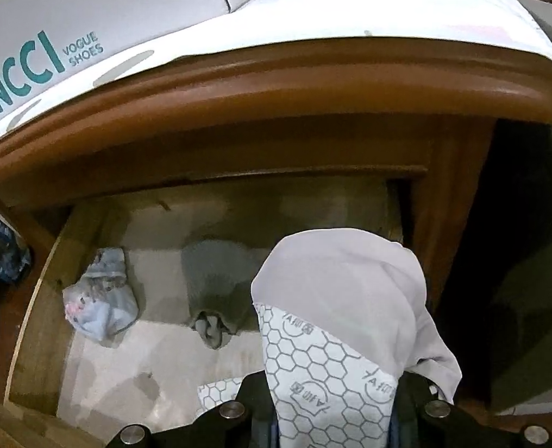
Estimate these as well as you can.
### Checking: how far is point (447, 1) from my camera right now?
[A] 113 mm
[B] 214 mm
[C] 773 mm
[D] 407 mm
A

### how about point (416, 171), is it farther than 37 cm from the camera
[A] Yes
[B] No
B

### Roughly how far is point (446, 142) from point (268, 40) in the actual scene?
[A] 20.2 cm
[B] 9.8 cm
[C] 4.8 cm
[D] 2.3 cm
B

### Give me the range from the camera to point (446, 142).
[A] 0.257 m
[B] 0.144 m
B

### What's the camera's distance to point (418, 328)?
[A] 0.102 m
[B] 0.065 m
A

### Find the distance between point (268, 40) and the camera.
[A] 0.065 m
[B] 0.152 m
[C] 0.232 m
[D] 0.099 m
D

